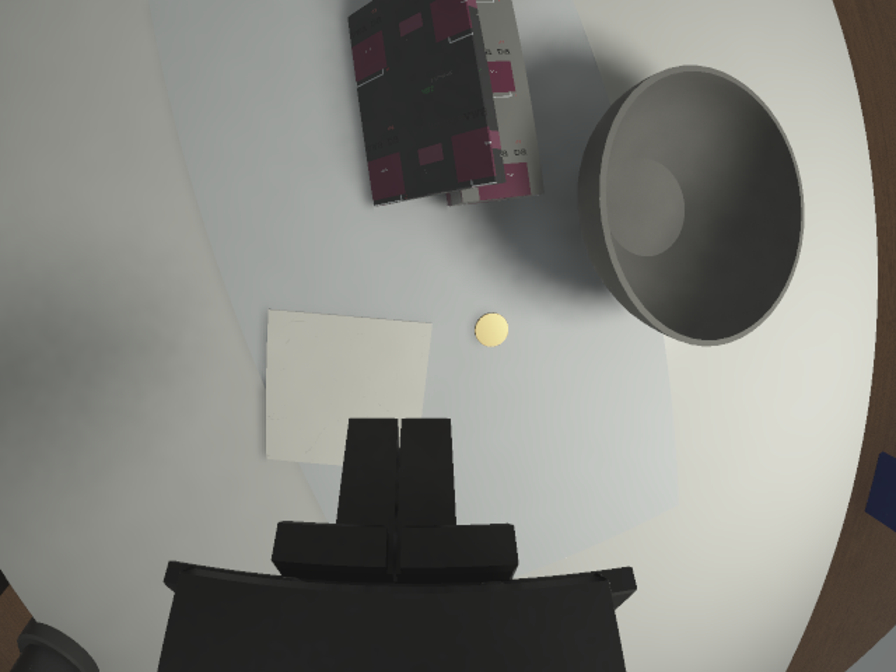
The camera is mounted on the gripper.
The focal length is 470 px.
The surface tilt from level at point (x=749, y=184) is 66 degrees.
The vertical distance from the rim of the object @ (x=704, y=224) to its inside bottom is 7 centimeters.
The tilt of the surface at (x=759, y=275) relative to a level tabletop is 79 degrees.
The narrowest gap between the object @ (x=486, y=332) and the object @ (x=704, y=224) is 6 centimeters.
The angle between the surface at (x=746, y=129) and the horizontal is 79 degrees.
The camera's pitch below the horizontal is 74 degrees.
